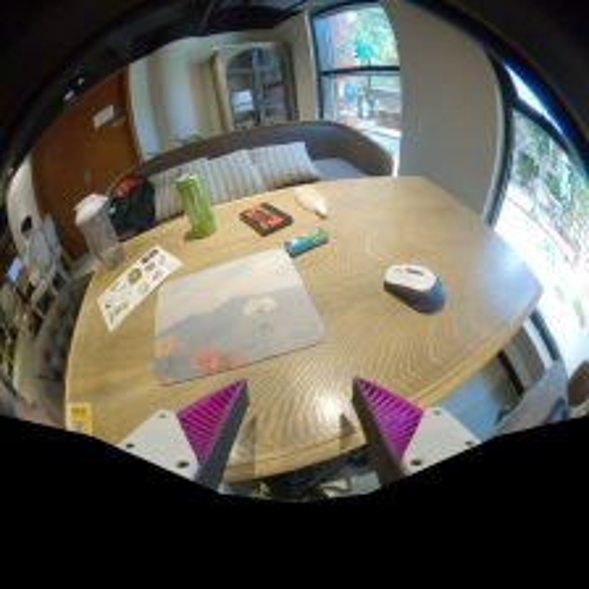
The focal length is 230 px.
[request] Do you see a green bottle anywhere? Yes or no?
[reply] Yes
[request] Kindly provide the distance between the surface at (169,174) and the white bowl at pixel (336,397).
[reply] I don't see the white bowl anywhere in the frame.
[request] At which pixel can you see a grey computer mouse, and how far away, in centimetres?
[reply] (414,282), 31.3 cm
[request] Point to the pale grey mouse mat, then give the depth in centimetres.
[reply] (232,311), 34.8 cm
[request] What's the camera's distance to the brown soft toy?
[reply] I can't find the brown soft toy in this picture.
